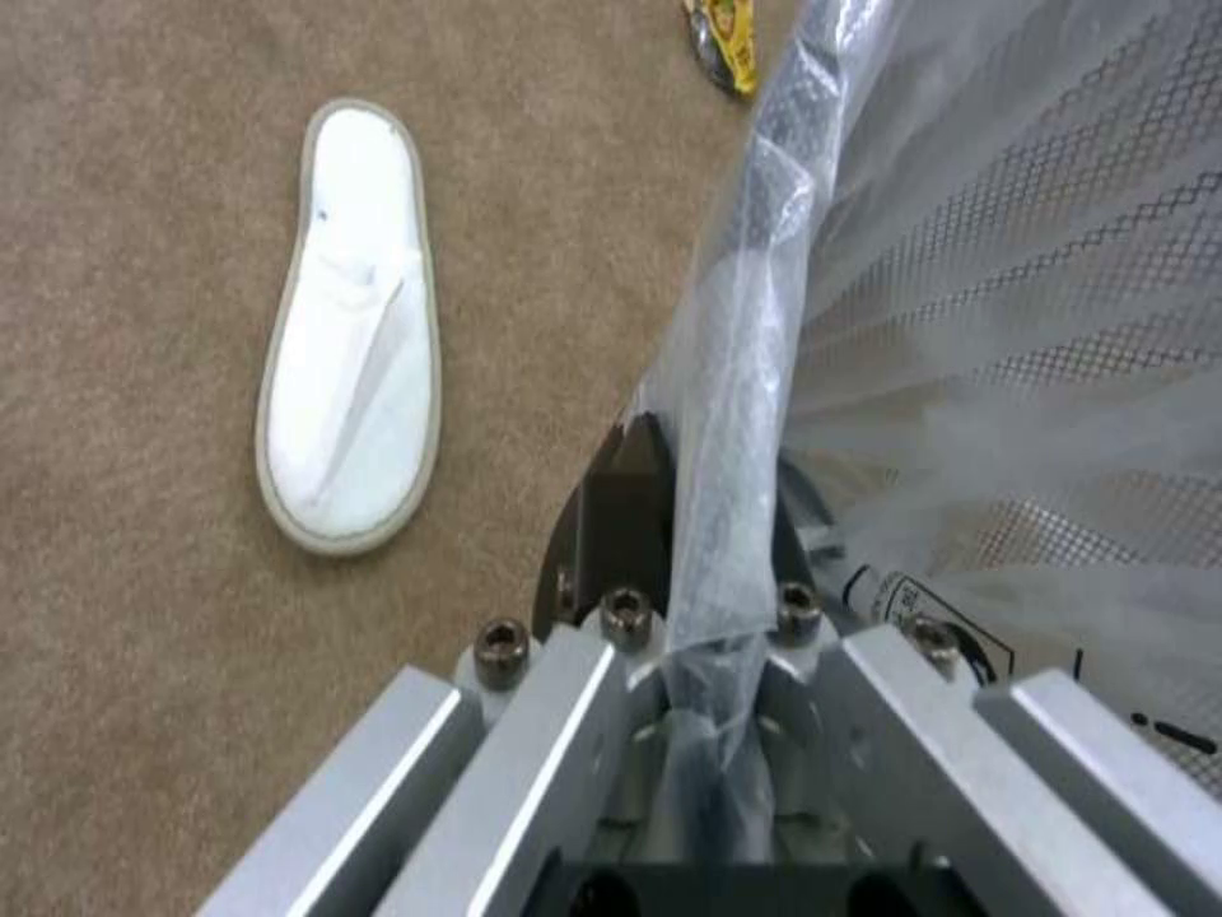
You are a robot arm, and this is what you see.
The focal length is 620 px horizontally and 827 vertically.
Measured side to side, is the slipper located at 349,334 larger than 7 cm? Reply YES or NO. YES.
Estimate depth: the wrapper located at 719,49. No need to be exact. 61 cm.
